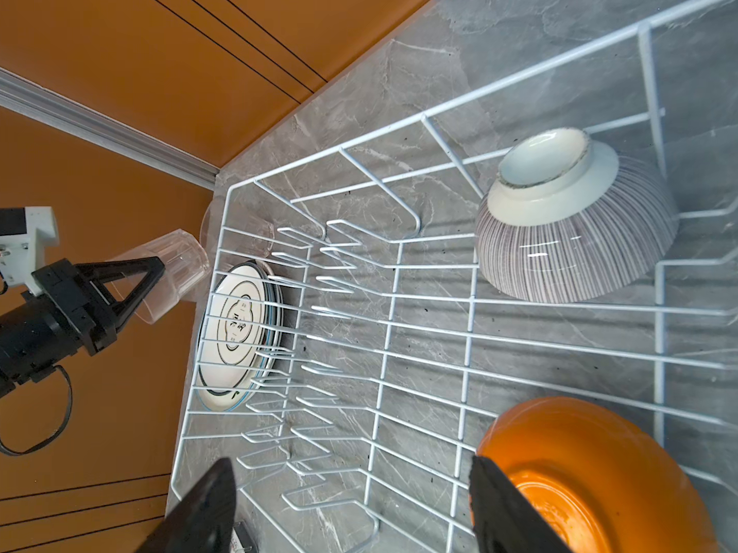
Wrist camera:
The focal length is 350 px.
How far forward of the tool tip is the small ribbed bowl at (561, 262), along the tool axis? The approach-axis offset between the TCP and the small ribbed bowl at (561, 262) is 11.1 cm.
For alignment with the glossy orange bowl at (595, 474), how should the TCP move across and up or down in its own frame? The sideways and vertical offset from the gripper's axis to the glossy orange bowl at (595, 474) is 11.6 cm to the right and 6.3 cm down.
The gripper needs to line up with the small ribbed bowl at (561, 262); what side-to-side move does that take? The sideways correction needed to align the end effector with the small ribbed bowl at (561, 262) is 11.7 cm to the right.
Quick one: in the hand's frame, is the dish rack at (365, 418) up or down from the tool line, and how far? The up/down move of the end effector in its own frame that lines it up with the dish rack at (365, 418) is 19.4 cm down.
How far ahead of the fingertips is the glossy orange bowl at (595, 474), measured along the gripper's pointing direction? The fingertips would draw level with the glossy orange bowl at (595, 474) after a forward move of 4.3 cm.
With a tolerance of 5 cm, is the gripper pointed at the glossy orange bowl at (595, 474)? no
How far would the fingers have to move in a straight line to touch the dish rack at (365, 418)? Right now, the dish rack at (365, 418) is 27.5 cm from the gripper tips.
